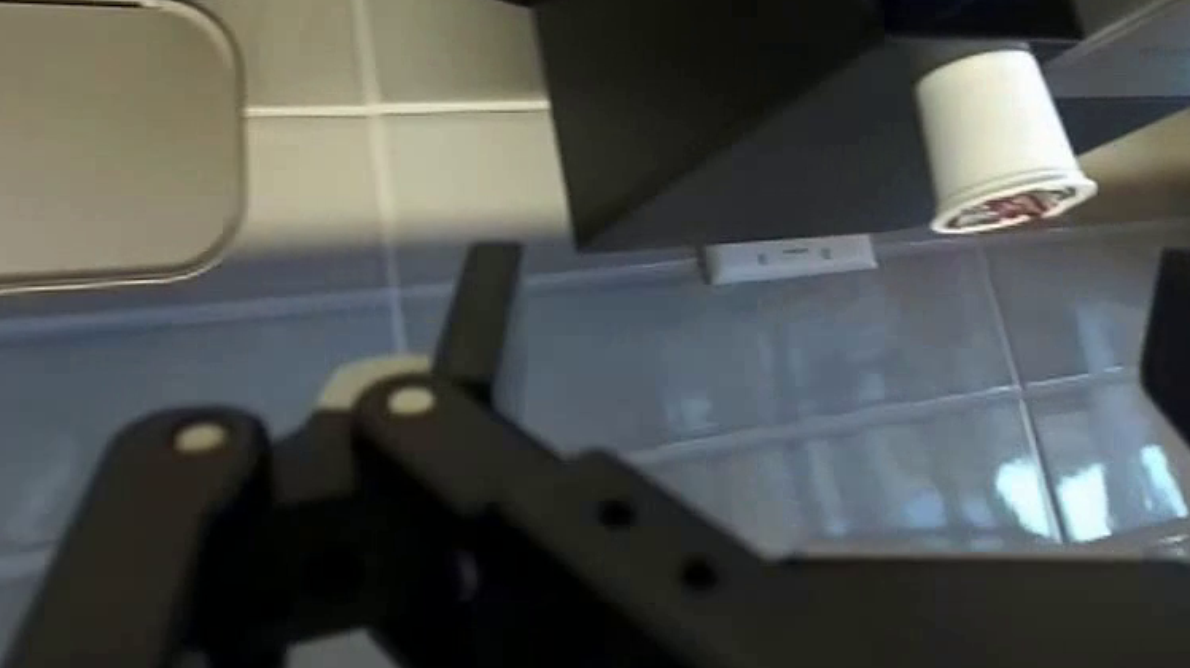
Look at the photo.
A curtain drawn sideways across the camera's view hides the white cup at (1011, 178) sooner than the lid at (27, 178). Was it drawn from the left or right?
right
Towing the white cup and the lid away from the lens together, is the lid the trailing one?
no
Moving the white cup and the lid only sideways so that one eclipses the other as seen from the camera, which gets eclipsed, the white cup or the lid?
the lid
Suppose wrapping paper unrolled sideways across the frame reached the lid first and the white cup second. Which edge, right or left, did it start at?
left
